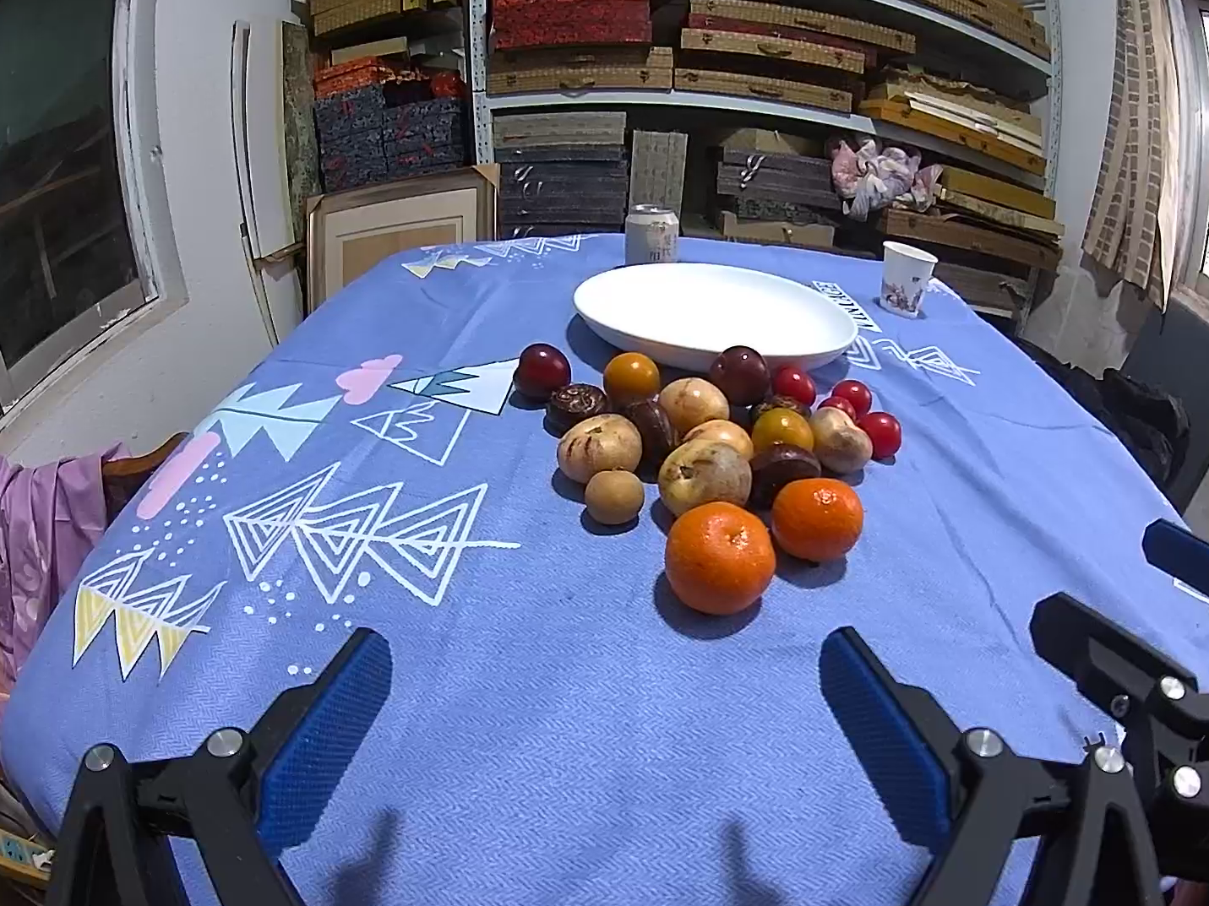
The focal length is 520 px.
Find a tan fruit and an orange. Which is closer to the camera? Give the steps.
Tan fruit: at (604, 441), depth ≈ 27.1 cm
Orange: at (717, 559), depth ≈ 20.0 cm
Comparison: 20.0 < 27.1
Closer: orange
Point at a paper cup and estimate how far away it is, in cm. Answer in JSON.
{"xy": [909, 265], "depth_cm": 49.9}
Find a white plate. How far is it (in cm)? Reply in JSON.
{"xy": [679, 315], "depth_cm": 48.3}
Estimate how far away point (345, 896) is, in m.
0.12
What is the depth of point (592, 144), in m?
1.29
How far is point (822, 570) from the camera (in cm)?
23.7
